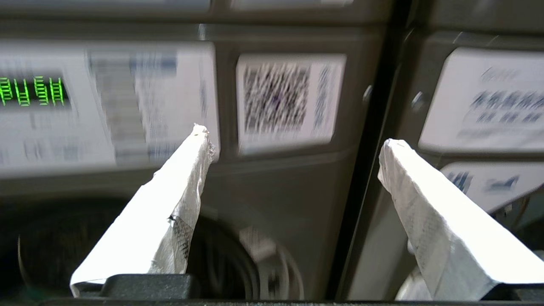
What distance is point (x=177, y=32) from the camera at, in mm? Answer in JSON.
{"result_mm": 216}
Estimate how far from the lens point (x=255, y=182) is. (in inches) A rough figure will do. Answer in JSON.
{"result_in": 12}
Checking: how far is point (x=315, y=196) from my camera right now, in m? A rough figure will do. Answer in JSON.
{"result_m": 0.35}
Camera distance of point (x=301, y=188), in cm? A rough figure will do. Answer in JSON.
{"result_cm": 33}
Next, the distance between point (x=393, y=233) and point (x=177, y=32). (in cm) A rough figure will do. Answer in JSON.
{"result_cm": 36}
